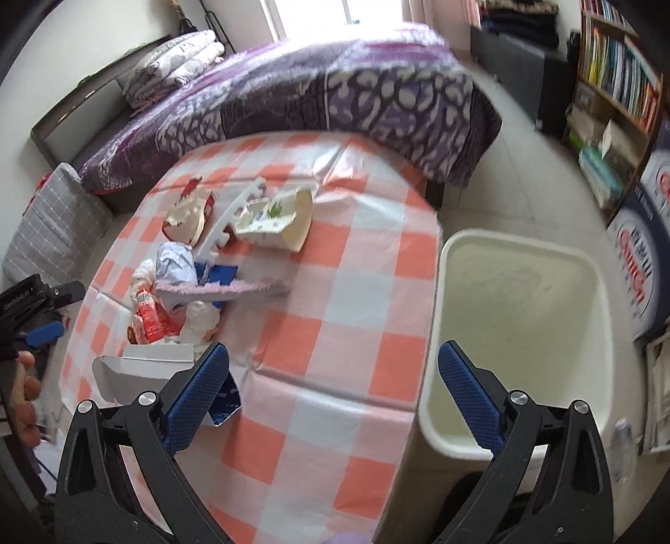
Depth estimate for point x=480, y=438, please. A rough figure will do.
64 mm
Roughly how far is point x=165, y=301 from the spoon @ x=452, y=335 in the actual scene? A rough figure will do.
spoon not visible
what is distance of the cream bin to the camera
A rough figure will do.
364 mm
